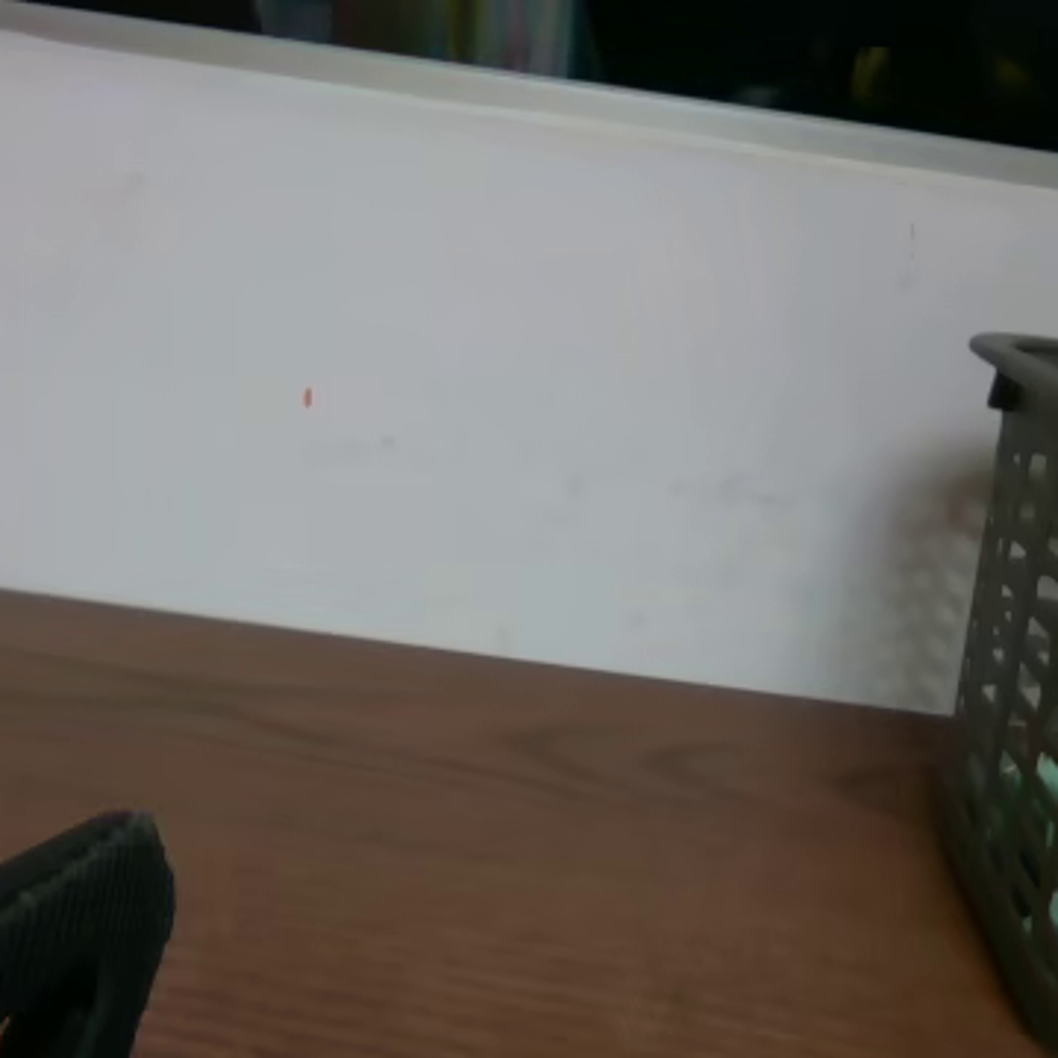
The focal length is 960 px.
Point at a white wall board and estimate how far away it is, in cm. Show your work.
Pixel: (624, 468)
Endpoints: (568, 661), (640, 131)
Apparent span = √((640 - 568)² + (661 - 131)²) = 535 px
Physical span ≈ 35.2 cm
Depth = focal length × physical span / apparent span = 960 × 35.2 / 535 = 63.2 cm
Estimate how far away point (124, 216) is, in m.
0.588
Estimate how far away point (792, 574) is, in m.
0.655
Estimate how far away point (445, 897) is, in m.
0.452
